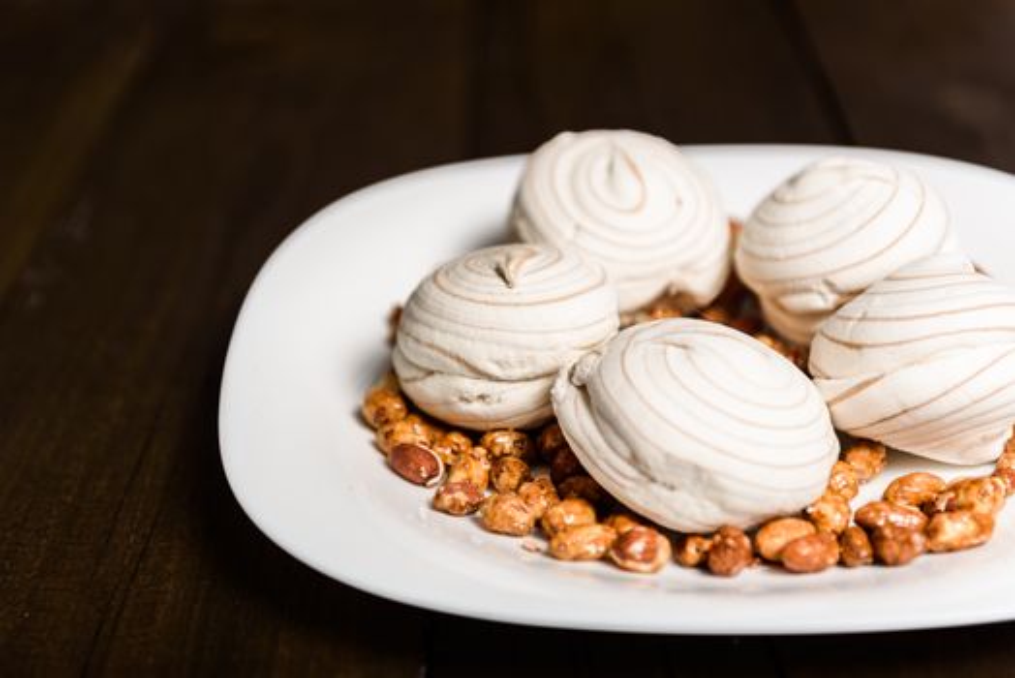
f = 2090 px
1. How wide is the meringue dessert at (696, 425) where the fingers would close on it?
6.3 cm
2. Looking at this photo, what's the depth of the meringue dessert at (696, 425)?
45.2 cm
